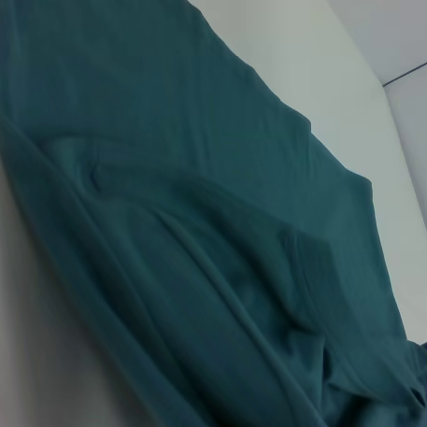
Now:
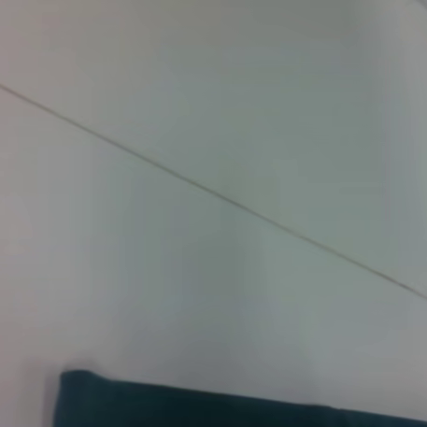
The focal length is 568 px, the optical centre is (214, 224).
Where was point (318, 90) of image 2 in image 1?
out of view
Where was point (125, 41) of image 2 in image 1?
out of view
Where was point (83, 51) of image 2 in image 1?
out of view
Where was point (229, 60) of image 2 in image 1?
out of view
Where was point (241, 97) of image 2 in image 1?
out of view
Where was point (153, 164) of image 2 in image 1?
out of view
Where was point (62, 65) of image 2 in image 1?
out of view
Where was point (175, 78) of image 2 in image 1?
out of view
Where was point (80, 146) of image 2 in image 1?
out of view
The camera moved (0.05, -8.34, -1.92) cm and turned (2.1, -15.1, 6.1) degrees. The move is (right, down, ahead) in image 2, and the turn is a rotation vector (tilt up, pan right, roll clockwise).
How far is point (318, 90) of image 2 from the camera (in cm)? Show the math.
Same point in image 1: out of view, so can't triangulate
Depth by eye ≈ 53.2 cm
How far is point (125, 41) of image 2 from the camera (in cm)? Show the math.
Same point in image 1: out of view, so can't triangulate
Depth by eye ≈ 38.4 cm
